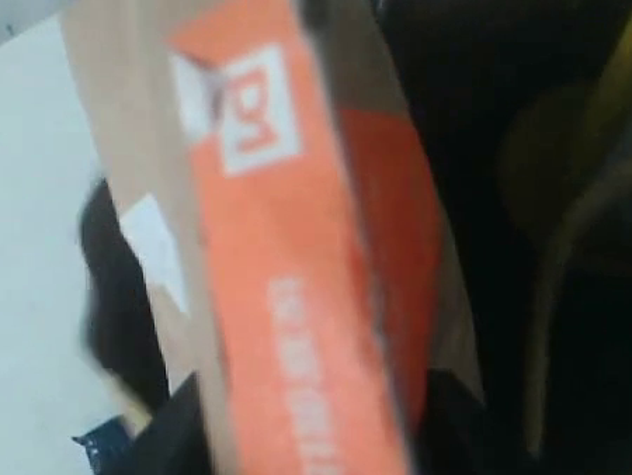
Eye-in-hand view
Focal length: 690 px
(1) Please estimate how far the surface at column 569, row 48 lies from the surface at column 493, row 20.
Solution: approximately 44 mm
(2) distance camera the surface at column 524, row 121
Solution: approximately 288 mm
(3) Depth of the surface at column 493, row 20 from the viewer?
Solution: approximately 229 mm
